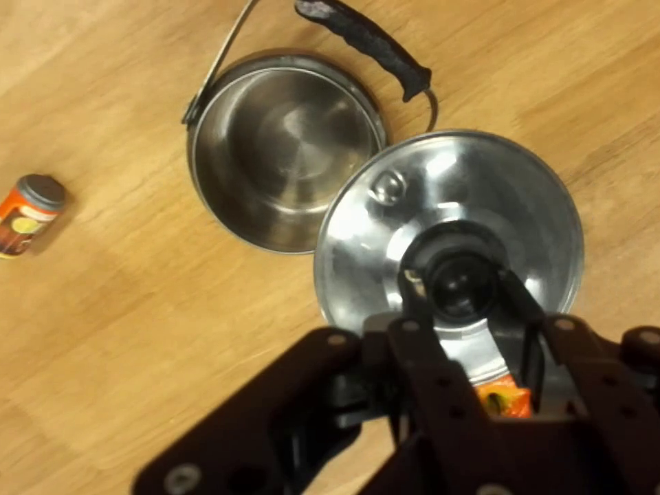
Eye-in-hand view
| depth of the small orange can at 21,217 | 13.0 in. |
| real distance the lid at 516,189 to the point at 584,79 | 7.7 in. |
| the point at 548,207 camera range | 6.7 in. |
| straight-line distance the point at 282,93 to the small orange can at 21,217 | 7.1 in. |
